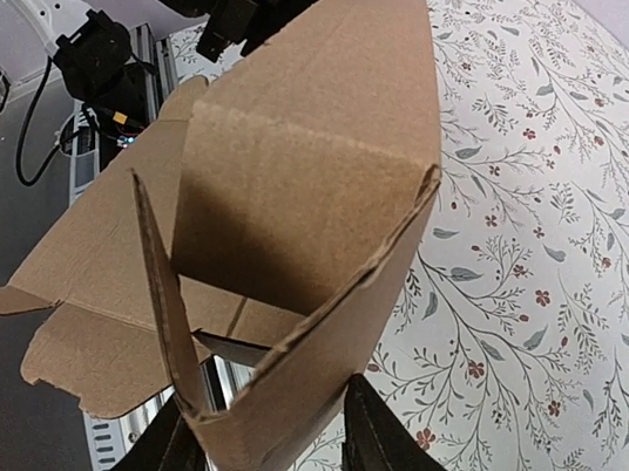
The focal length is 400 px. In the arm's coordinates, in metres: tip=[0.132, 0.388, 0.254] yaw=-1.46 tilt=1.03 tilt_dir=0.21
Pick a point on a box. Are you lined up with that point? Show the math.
Box: at (302, 168)
Going straight down, the gripper lands at: (321, 412)
Offset right in the picture ≈ 0.014 m (as if seen from straight overhead; perspective puts the point's pixel left of the landing spot)
Offset up in the picture ≈ 0.036 m
Picture right, in the arm's axes = (cos(yaw), sin(yaw)) = (cos(-1.46), sin(-1.46)) = (0.111, -0.994)
Picture up, in the arm's axes = (-sin(yaw), cos(yaw)) = (0.994, 0.111)
Move = offset right · picture right + offset up · picture up = 0.014 · (0.111, -0.994) + 0.036 · (0.994, 0.111) = (0.037, -0.010) m
New position = tip + move = (0.132, 0.388) + (0.037, -0.010) = (0.169, 0.378) m
Length of the move = √(0.037² + (-0.010)²) = 0.038 m
Lined up (within 0.02 m)? 0.038 ≥ 0.02, so no
